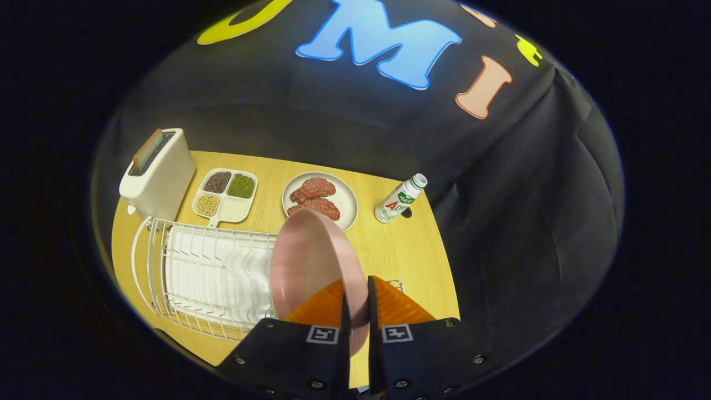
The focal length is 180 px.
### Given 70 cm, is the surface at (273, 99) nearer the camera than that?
yep

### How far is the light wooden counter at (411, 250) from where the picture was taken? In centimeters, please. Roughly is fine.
Close to 52 cm.

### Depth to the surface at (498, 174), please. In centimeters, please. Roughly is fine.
It's about 63 cm away.

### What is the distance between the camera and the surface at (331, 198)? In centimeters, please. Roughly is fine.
Looks like 50 cm.

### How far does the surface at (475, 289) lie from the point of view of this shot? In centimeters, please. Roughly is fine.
Roughly 65 cm from the viewpoint.

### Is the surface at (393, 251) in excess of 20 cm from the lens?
yep

